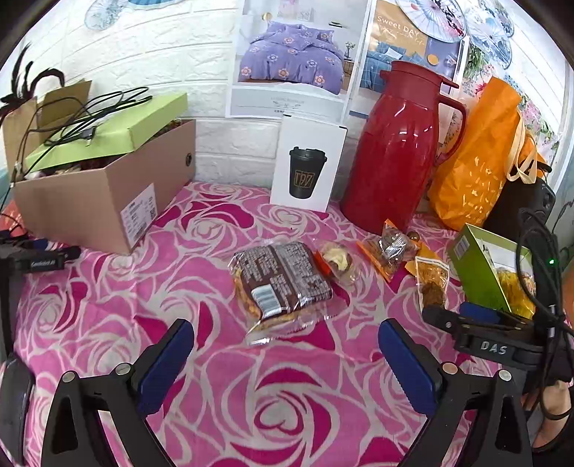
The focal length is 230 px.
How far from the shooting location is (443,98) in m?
0.244

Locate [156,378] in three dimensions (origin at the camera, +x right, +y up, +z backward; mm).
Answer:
(-49, -53, -62)

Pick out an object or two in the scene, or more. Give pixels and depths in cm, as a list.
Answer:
- brown wrapped cake packet (283, 279): 21.2 cm

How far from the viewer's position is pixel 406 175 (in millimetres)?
312

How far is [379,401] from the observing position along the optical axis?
152mm

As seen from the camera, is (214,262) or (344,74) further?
(344,74)

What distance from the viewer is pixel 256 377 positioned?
0.163 metres

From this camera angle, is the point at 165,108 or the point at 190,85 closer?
the point at 165,108

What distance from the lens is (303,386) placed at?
162 millimetres

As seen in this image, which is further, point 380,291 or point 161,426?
point 380,291

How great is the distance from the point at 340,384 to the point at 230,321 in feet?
0.384

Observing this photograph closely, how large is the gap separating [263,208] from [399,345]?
0.976 feet

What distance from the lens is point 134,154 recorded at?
0.211 m

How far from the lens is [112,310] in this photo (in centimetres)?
17.6

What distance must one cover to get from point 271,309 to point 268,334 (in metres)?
0.027

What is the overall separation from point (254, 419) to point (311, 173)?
0.323m

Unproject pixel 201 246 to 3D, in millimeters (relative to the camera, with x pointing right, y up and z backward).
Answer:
(-106, -15, -267)

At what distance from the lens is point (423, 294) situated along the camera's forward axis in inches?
9.78
